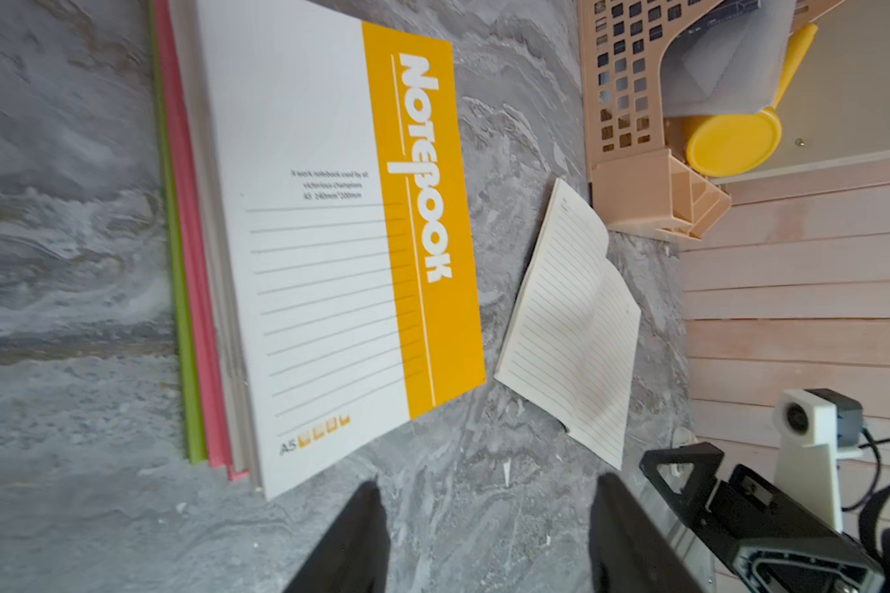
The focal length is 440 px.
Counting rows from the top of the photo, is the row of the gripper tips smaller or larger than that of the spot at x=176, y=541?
The row number is smaller for the gripper tips.
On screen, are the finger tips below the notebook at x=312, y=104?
Yes.
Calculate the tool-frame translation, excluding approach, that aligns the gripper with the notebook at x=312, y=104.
It's 3.3 in left and 2.0 in up in the gripper's frame.
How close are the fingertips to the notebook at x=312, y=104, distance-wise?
Estimated at 7.0 in.
